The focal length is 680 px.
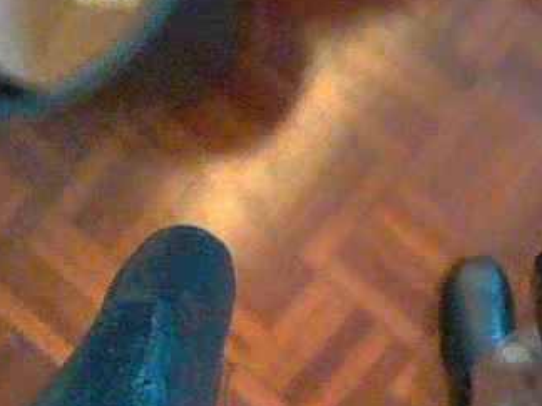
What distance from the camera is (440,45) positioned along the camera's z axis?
65.0cm

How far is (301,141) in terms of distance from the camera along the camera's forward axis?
67.3 cm

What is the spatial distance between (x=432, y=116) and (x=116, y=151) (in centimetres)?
32.0

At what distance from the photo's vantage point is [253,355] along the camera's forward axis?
2.218ft

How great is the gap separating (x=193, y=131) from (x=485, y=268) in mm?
319

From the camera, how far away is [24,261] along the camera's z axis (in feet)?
2.334

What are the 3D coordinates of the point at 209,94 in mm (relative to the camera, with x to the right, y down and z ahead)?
(-61, -108, 687)

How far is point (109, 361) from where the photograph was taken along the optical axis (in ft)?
0.217

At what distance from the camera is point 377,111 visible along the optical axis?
661 millimetres

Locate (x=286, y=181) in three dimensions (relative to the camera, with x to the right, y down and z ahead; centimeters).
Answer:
(1.5, -2.1, 67.5)

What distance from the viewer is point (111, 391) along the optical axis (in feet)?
0.206

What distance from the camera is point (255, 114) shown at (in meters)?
0.682

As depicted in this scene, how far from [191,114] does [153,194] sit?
0.295ft

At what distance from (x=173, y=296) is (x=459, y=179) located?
23.61 inches

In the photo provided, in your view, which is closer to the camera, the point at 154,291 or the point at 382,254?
the point at 154,291

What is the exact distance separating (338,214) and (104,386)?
1.994 ft

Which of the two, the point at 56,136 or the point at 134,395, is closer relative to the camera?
the point at 134,395

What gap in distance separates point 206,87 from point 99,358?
635mm

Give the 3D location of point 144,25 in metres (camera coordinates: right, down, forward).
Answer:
(-0.076, -0.106, 0.417)

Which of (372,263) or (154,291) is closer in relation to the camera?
(154,291)

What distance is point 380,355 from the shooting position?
0.653m
